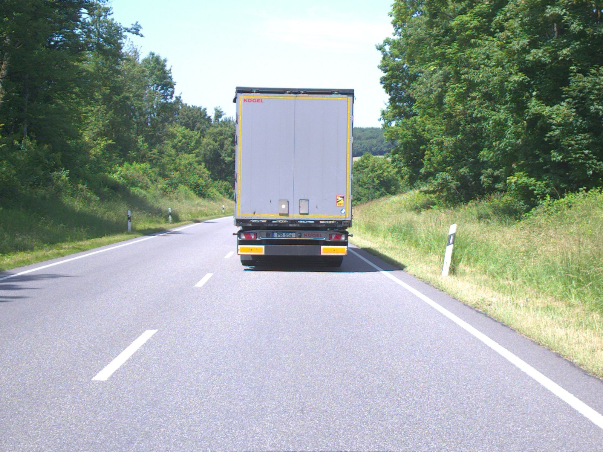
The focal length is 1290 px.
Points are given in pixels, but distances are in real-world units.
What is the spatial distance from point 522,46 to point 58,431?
122 ft

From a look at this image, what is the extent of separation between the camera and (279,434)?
8.59 m

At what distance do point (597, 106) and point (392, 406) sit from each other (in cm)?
2810

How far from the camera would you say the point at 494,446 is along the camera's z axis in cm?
810

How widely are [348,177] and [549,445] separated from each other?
18.9 metres

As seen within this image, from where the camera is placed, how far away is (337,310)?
1837cm

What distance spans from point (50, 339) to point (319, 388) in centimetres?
454

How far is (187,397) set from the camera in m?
10.1

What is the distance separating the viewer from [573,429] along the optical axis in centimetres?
875

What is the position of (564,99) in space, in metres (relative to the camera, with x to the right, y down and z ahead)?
(8.40, -4.01, 41.09)

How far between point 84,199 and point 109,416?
64388 mm

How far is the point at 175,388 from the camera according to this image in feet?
34.5

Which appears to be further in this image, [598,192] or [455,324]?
[598,192]

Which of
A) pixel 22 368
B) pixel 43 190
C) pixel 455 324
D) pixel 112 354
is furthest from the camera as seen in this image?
pixel 43 190

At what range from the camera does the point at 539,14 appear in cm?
3829

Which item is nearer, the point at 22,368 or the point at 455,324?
the point at 22,368

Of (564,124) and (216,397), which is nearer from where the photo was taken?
(216,397)

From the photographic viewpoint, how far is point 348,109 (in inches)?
1060

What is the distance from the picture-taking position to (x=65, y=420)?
9.09 meters

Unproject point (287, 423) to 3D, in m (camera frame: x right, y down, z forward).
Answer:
(-0.09, 1.36, 8.92)

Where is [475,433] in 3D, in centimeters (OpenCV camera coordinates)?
(117, 139, 871)

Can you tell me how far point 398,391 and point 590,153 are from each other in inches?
1076

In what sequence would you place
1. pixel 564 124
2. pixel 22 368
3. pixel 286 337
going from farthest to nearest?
pixel 564 124
pixel 286 337
pixel 22 368
